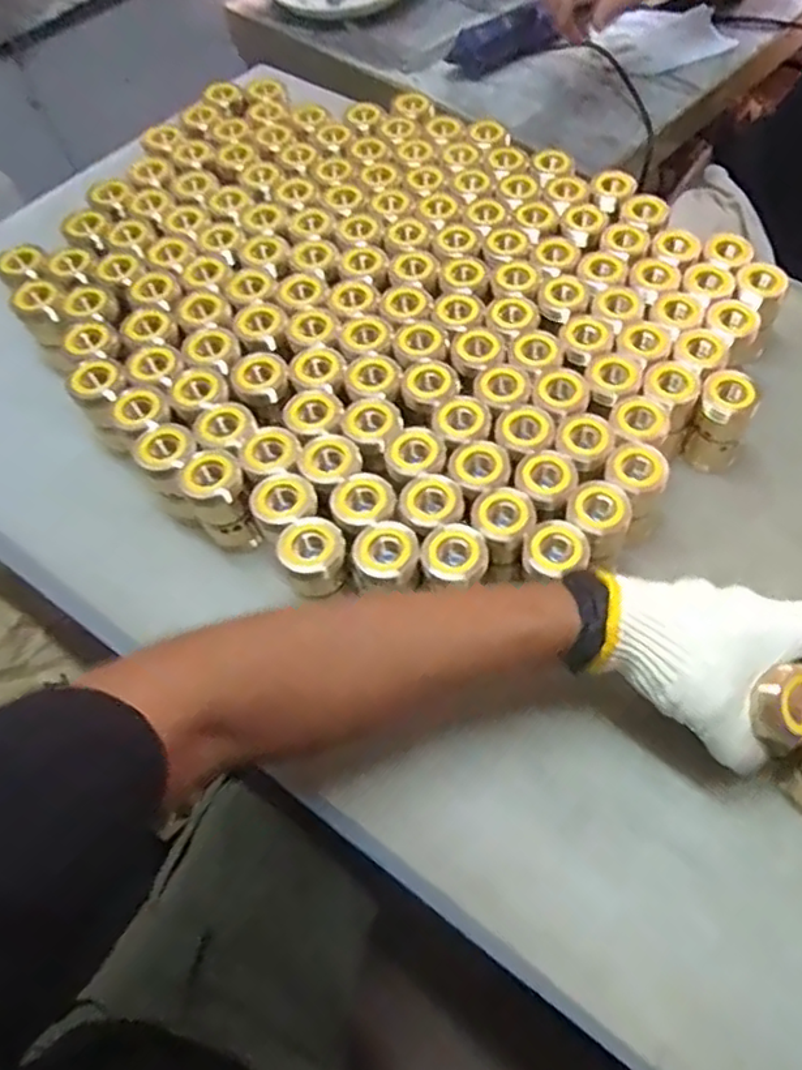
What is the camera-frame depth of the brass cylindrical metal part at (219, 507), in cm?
50.3
